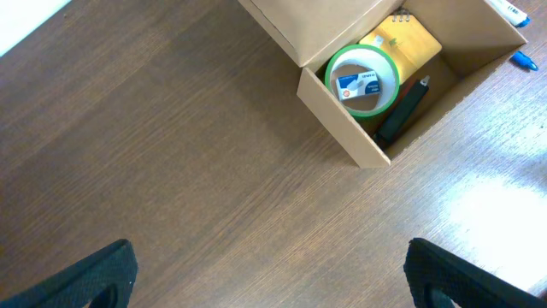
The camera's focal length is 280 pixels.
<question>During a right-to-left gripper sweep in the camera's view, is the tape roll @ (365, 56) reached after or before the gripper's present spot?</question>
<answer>before</answer>
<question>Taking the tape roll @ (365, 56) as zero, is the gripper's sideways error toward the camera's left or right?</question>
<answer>left</answer>
